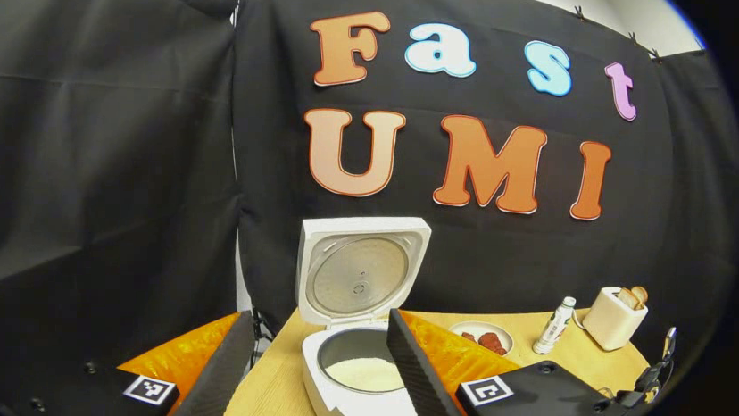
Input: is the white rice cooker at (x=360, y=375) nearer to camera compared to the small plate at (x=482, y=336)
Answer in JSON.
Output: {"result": true}
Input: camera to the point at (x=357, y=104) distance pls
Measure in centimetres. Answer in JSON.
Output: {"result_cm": 82.7}
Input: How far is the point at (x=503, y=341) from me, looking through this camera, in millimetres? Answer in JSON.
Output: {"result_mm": 638}
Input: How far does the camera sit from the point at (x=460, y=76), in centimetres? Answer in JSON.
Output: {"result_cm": 76.5}
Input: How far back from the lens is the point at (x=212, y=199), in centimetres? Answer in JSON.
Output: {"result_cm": 81.8}
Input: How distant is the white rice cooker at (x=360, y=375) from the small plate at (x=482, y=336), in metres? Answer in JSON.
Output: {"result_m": 0.360}
